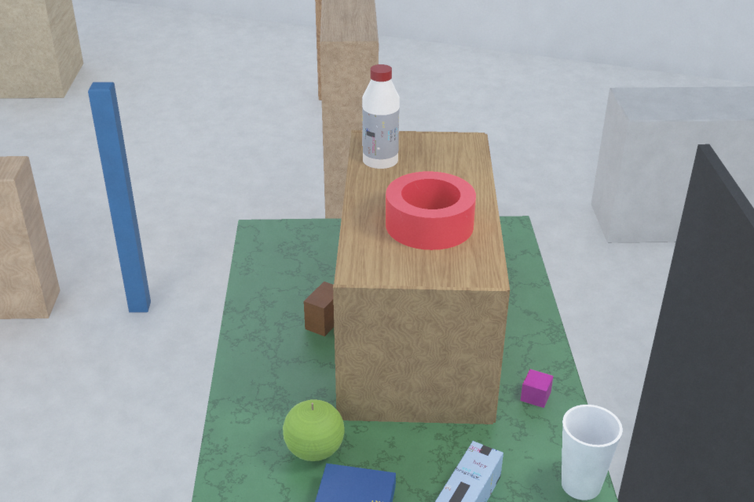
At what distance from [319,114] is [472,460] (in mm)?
2963

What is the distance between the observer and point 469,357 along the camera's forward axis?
3.810ft

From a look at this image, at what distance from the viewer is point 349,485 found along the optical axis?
110.7cm

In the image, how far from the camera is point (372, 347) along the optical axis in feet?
3.795

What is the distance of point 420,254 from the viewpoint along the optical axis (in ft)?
3.818

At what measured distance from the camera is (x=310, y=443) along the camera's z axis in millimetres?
1129

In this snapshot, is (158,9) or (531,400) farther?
(158,9)

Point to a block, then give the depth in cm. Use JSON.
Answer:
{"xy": [320, 310], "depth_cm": 134.8}

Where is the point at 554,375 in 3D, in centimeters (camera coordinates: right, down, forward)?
(24.9, 17.5, 130.5)

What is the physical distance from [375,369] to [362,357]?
25 mm

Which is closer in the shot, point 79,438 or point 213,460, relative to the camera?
point 213,460

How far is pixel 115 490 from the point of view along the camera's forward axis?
7.384ft

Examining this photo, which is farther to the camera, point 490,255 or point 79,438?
point 79,438

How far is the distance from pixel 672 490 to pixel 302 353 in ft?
2.719

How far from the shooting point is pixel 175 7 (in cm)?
495.2

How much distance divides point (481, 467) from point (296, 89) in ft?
10.555

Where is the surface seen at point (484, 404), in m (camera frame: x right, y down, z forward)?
(0.139, 0.199, 1.206)

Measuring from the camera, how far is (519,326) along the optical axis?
54.86 inches
